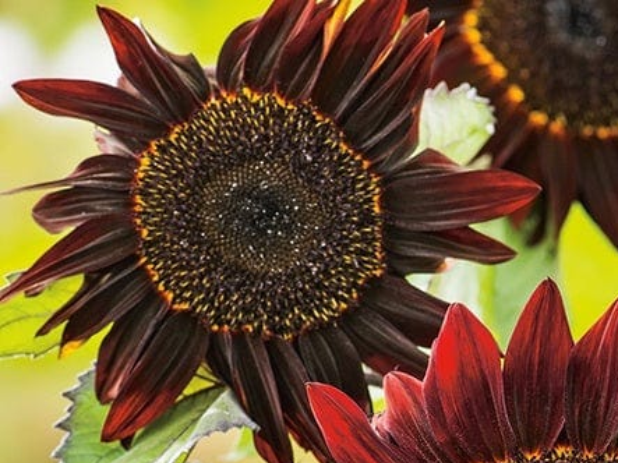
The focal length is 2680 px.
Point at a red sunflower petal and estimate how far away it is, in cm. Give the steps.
Location: (537, 370)
Opposite edges: (532, 452), (546, 279)
Size in the image = sqrt((546 - 532)**2 + (452 - 279)**2) = 174 px
Real size ~ 4.2 cm
Distance = focal length * real size / size in the image = 2680 * 4.2 / 174 = 64.7 cm
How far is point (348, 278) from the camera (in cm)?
71.7
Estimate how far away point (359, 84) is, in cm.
70.5
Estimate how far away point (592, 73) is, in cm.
88.7
